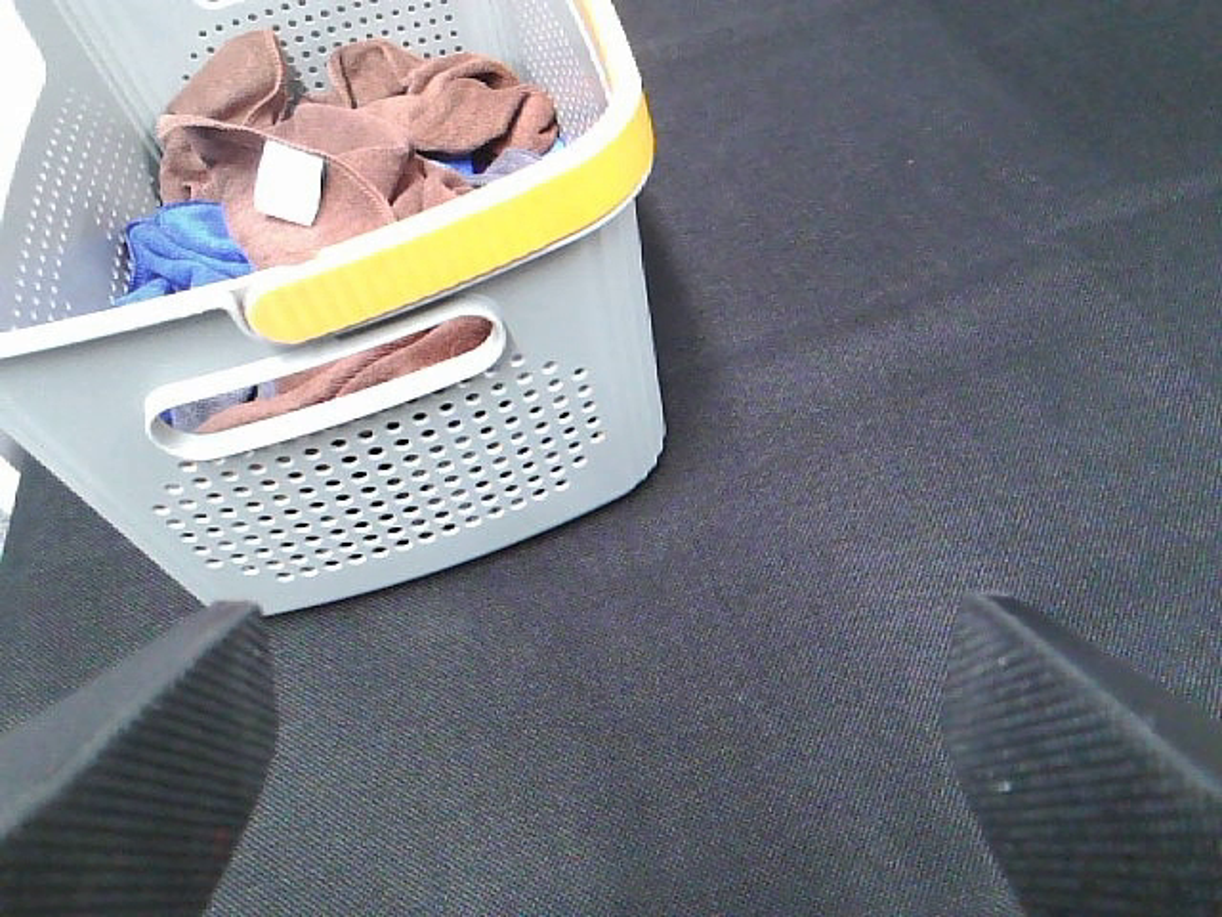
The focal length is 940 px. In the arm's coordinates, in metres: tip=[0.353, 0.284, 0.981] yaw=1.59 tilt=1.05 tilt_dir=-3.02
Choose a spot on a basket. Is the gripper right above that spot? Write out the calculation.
Basket: pixel (573, 363)
Spot straight below the gripper: below the image
Gap right in the image ≈ -0.036 m
Gap up in the image ≈ 0.188 m
Image right, in the arm's axes = (cos(yaw), sin(yaw)) = (cos(1.59), sin(1.59)) = (-0.019, 1.000)
Image up, in the arm's axes = (-sin(yaw), cos(yaw)) = (-1.000, -0.019)
Move = gap right × image right + gap up × image up = -0.036 × (-0.019, 1.000) + 0.188 × (-1.000, -0.019) = (-0.187, -0.040) m
Goal = tip + move = (0.353, 0.284) + (-0.187, -0.040) = (0.166, 0.244) m
Distance to move = √((-0.187)² + (-0.040)²) = 0.191 m
Lined up (within 0.02 m)? 0.191 ≥ 0.02, so no
